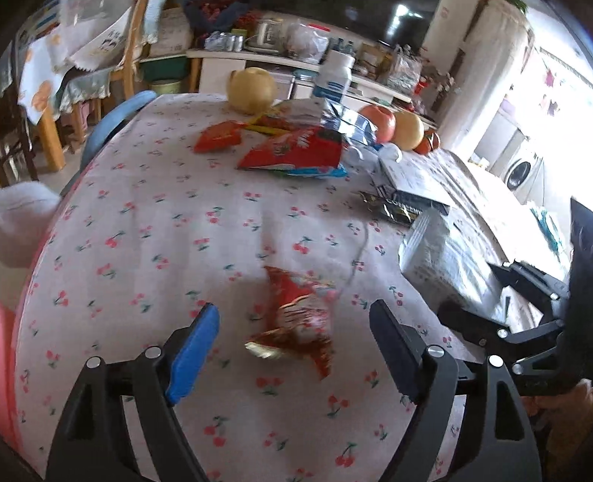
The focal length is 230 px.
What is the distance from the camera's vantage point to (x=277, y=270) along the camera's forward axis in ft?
0.492

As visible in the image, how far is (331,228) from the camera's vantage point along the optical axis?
204 mm

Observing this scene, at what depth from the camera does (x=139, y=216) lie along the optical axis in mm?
158

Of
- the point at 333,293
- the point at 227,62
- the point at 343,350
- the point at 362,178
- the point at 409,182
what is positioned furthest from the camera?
the point at 227,62

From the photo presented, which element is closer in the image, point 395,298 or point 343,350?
point 343,350

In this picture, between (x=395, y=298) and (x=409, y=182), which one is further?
(x=409, y=182)

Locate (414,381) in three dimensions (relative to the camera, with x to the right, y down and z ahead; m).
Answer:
(0.040, 0.047, 0.061)

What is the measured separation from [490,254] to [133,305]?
0.431m

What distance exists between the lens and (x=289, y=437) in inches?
3.68

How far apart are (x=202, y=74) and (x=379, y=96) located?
3.693ft

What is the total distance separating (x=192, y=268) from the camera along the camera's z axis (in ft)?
0.475

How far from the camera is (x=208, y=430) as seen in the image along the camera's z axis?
0.280 feet

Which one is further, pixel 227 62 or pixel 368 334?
pixel 227 62

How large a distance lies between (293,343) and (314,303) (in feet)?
0.082

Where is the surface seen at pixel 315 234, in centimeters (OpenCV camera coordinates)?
(1.6, -0.6, 19.4)

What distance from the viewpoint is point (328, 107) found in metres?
0.211

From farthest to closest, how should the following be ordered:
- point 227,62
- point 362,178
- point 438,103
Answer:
point 438,103
point 227,62
point 362,178

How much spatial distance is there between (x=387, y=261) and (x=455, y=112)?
187.2 centimetres

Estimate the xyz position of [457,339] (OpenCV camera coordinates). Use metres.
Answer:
(0.146, 0.089, 0.158)

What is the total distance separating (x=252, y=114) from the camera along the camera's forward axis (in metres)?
0.326

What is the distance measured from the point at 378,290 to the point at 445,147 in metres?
1.898

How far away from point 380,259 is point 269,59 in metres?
1.294

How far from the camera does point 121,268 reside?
12.8cm
